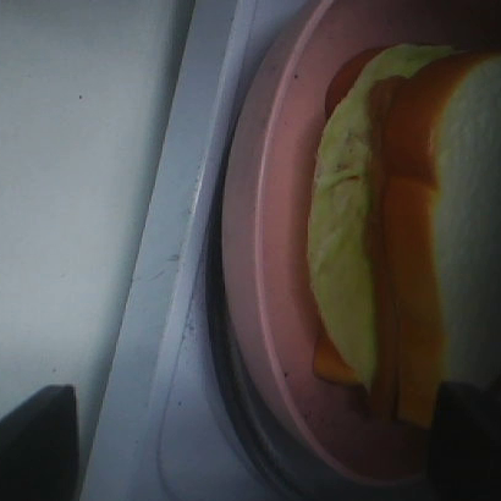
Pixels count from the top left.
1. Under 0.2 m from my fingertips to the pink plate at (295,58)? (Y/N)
Y
